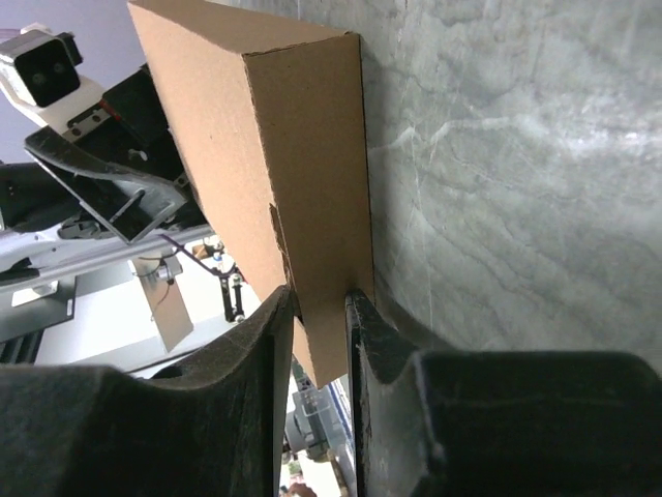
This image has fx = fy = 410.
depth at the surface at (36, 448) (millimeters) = 30
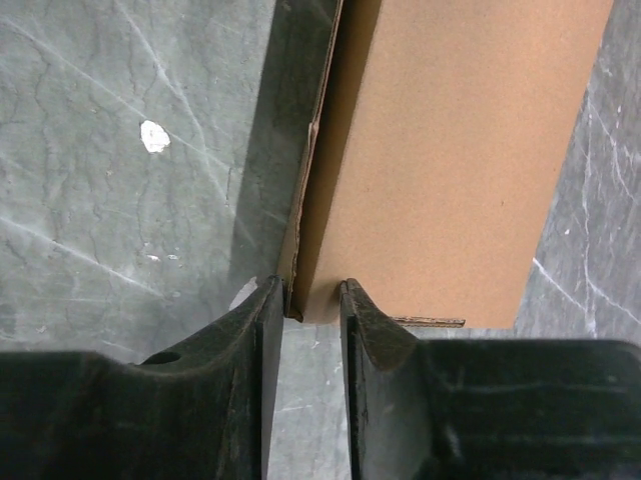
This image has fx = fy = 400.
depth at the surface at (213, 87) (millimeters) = 141
